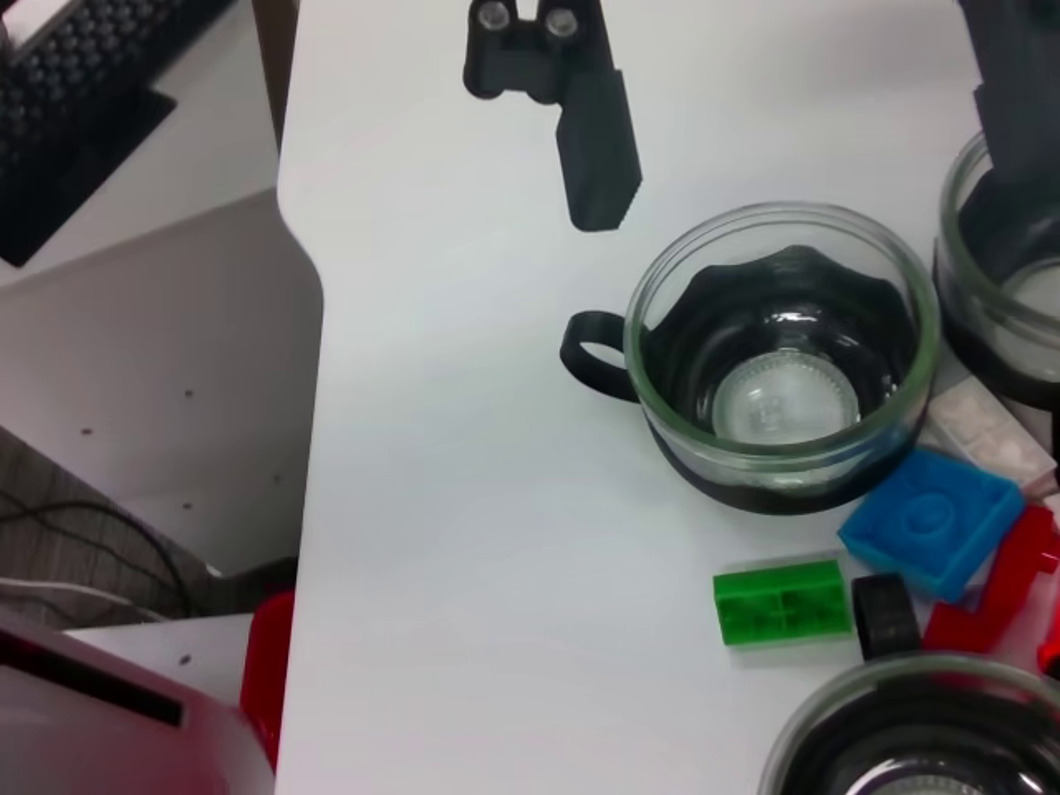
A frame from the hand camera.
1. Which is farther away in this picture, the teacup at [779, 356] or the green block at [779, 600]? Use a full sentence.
Of the teacup at [779, 356] and the green block at [779, 600], the camera is farther from the teacup.
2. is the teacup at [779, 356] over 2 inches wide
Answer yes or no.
yes
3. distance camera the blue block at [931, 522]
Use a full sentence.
The distance between the lens and the blue block at [931, 522] is 0.256 metres.
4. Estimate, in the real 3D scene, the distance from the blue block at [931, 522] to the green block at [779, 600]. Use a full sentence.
The green block at [779, 600] lies at a distance from the blue block at [931, 522] of about 0.043 metres.
